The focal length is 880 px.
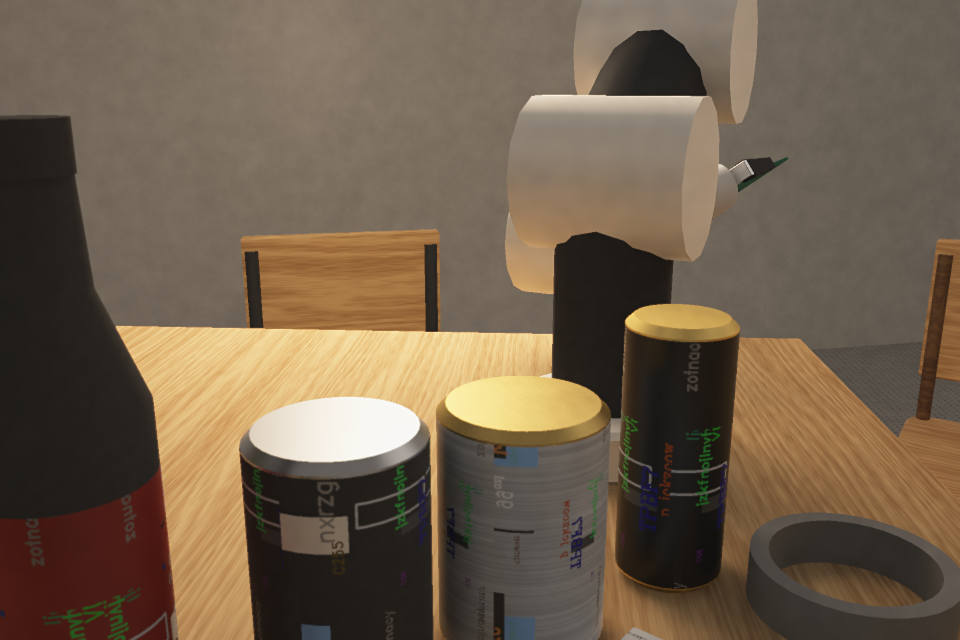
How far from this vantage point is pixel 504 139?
338.3cm

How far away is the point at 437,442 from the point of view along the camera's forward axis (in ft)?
1.21

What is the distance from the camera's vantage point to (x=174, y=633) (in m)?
0.31

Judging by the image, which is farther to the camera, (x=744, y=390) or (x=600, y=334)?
(x=744, y=390)

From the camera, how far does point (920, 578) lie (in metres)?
0.42

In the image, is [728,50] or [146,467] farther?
[728,50]

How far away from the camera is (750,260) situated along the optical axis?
374.2cm

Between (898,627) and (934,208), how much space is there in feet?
13.11

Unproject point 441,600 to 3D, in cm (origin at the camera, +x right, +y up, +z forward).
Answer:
(-1.7, -12.3, 38.6)

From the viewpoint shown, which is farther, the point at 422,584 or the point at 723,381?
the point at 723,381

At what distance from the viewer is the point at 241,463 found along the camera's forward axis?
333 mm

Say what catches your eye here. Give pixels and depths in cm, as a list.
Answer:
- can (675,445): 40.4 cm

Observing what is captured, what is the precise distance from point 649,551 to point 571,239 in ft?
0.66

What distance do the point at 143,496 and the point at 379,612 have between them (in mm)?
100

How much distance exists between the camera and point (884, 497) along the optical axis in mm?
526

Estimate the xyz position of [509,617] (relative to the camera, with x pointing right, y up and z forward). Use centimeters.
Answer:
(1.2, -12.1, 35.9)

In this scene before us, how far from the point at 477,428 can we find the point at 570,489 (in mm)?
44

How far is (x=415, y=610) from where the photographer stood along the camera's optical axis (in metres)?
0.34
